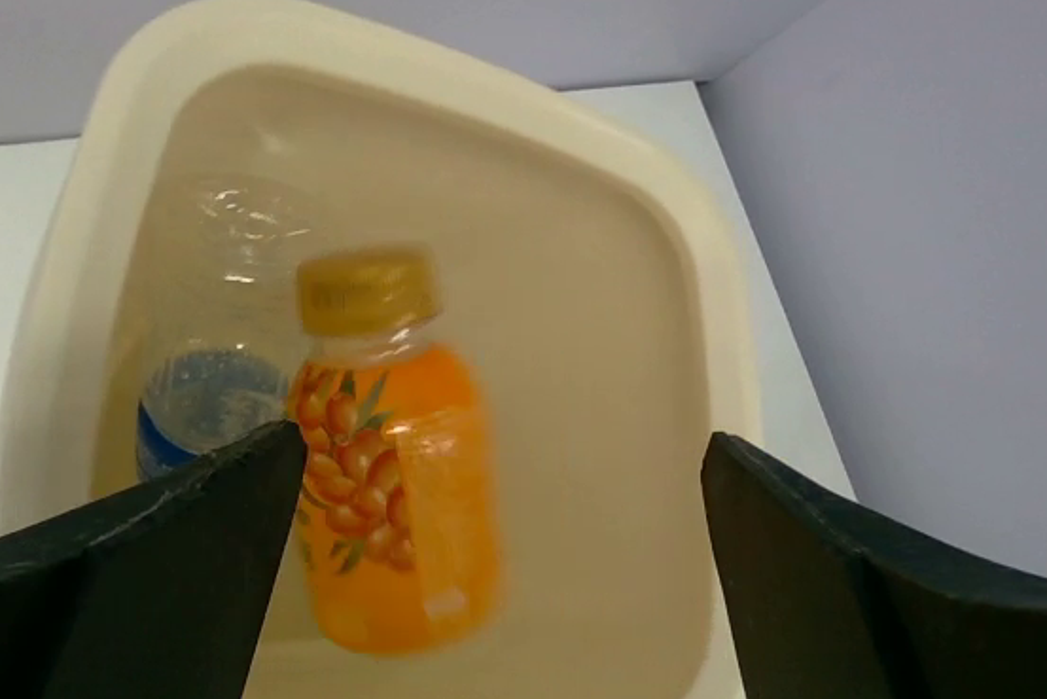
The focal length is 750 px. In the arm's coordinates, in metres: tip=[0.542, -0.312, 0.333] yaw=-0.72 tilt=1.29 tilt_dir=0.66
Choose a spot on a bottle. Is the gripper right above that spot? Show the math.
Bottle: pixel (199, 313)
Spot straight below the gripper: (423, 470)
Error right in the image ≈ -0.037 m
Error up in the image ≈ 0.088 m
Image right, in the arm's axes = (cos(yaw), sin(yaw)) = (cos(-0.72), sin(-0.72)) = (0.752, -0.659)
Image up, in the arm's axes = (-sin(yaw), cos(yaw)) = (0.659, 0.752)
Move = error right * image right + error up * image up = -0.037 * (0.752, -0.659) + 0.088 * (0.659, 0.752) = (0.030, 0.091) m
Goal = tip + move = (0.542, -0.312) + (0.030, 0.091) = (0.572, -0.221) m
Length of the move = sqrt(0.030^2 + 0.091^2) = 0.096 m
Lined up (within 0.02 m)? 0.096 >= 0.02, so no
